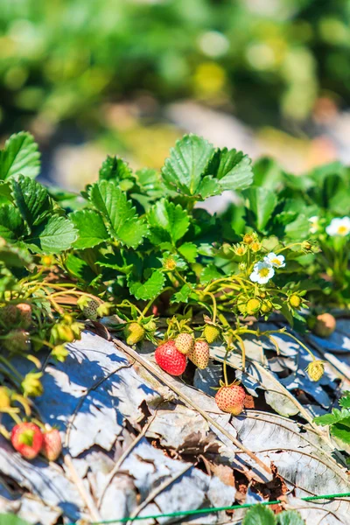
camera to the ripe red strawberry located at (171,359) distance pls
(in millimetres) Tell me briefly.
Approximately 747 mm.
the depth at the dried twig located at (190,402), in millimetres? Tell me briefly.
That's 743 mm.
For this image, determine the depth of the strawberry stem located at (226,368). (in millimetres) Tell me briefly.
About 789 mm.
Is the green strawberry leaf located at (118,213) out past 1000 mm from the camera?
Nope.
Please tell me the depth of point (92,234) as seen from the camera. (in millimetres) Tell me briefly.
778 mm, roughly.
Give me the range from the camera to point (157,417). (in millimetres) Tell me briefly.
Looks like 723 mm.
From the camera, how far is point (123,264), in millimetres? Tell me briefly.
It's about 785 mm away.
